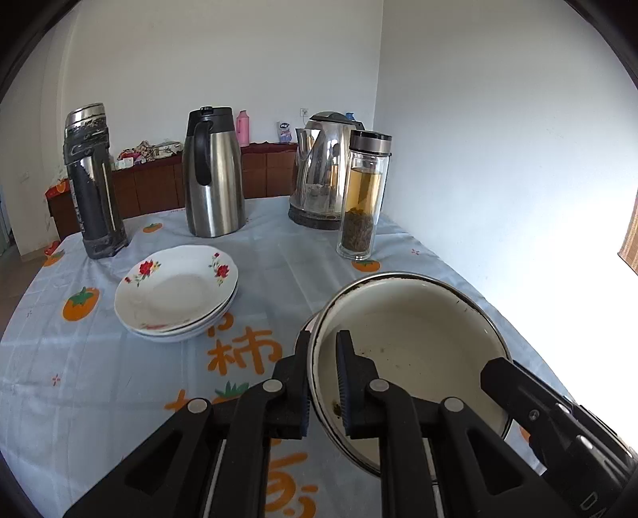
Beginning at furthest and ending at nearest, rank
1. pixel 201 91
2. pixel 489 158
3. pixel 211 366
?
pixel 201 91
pixel 489 158
pixel 211 366

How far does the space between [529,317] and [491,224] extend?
666mm

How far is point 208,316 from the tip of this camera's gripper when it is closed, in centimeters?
16.4

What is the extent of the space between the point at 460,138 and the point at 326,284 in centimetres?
176.2

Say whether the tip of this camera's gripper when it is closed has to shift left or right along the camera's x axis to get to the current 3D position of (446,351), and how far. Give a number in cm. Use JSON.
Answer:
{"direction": "right", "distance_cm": 7.4}

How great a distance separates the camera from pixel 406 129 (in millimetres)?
1903

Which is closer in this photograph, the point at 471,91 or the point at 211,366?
the point at 211,366

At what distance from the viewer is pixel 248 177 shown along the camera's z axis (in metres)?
1.947

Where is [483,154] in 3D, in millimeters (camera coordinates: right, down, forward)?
(1101, -814, 1244)

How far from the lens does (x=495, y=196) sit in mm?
1251

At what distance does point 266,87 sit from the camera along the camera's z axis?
1.812m

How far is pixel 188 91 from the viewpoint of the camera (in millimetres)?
1573

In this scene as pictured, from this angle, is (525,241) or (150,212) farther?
(150,212)

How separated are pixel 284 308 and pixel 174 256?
19.4 centimetres

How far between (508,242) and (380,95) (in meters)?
2.008

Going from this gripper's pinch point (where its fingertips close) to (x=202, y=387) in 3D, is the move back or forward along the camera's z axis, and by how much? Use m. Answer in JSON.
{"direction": "forward", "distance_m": 0.080}

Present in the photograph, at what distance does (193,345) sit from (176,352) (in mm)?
24

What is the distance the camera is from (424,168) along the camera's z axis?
1.833 m

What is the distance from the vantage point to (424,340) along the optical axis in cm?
13.1

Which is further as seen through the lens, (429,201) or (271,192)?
(271,192)

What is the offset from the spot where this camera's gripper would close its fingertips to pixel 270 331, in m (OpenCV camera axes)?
(-0.061, 0.033, 0.152)

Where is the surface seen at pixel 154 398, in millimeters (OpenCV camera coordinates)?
(-172, 129, 186)

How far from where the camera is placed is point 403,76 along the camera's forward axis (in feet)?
5.496

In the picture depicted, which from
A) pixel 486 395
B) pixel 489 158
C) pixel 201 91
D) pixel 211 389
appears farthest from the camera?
pixel 201 91

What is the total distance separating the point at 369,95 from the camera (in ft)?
6.987

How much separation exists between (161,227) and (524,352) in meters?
0.763

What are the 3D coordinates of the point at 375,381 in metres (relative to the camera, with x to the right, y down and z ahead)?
(0.019, 0.037, 0.078)
